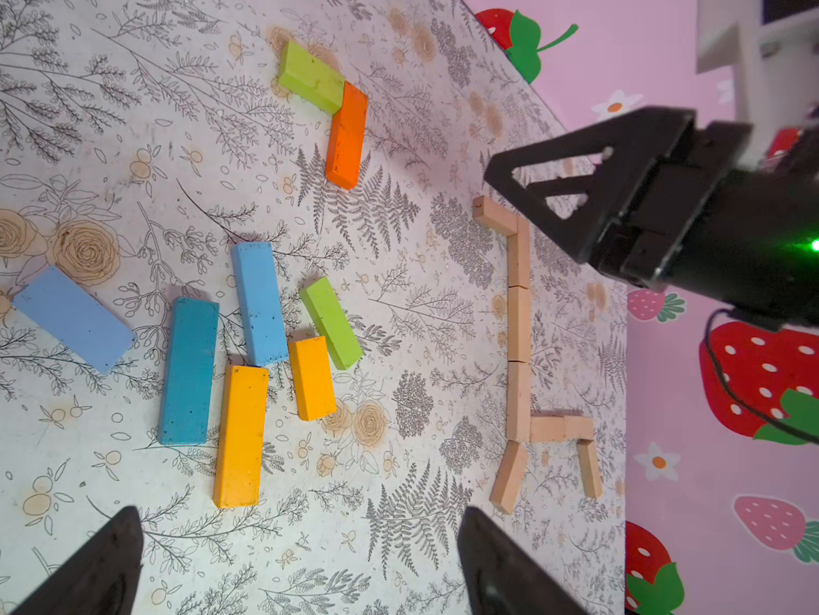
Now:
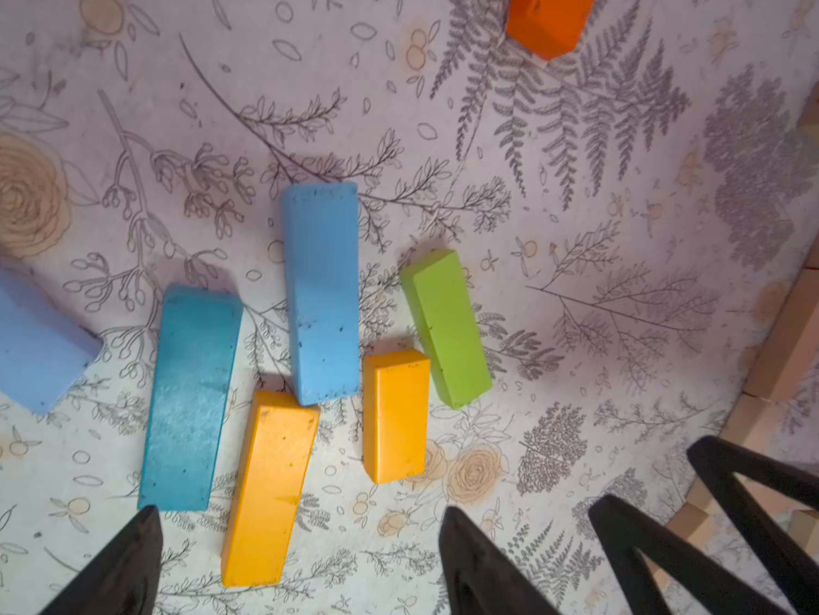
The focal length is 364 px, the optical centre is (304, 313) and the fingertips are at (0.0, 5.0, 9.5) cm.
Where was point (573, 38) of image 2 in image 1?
[356, 180]
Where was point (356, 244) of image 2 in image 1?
[274, 274]
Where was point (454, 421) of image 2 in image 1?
[349, 385]
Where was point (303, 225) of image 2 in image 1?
[246, 263]
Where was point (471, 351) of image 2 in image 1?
[348, 334]
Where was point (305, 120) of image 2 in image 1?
[239, 215]
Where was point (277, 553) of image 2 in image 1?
[254, 480]
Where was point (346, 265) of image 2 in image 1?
[271, 284]
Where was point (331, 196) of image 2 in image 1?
[259, 248]
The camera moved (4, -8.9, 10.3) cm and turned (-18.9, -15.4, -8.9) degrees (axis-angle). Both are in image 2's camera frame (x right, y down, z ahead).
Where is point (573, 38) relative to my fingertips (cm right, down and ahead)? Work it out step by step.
In image 1: (356, 180)
Lens distortion: small, but non-square pixels can throw off triangulation
Depth: about 15.0 cm
Right of the camera: about 11.1 cm
Down from the camera: about -10.7 cm
Offset = (right, down, depth) - fingertips = (11.1, -10.7, 15.0) - (0.0, 5.0, 9.5) = (11.1, -15.7, 5.5) cm
Between the fingers? no
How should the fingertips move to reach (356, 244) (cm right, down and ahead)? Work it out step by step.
In image 1: (274, 274)
Lens distortion: small
Without the rotation = (274, 274) rotated by (18.9, 15.4, 8.9) degrees = (393, 144)
Shift in y = 144 - 244 = -100 px
Pixels from centre = 144 - 313 = -169 px
Depth = (focal length * move down - pixels from centre * move ahead) / shift = (364 * (-8.9) - (-169) * 10.3) / (-100) = (-3239.6 - (-1740.7)) / (-100) = -1498.9 / (-100) = 15.0 cm
Right of the camera: about 2.2 cm
Down from the camera: about -2.7 cm
Offset = (right, down, depth) - fingertips = (2.2, -2.7, 15.0) - (0.0, 5.0, 9.5) = (2.2, -7.7, 5.5) cm
Between the fingers? no
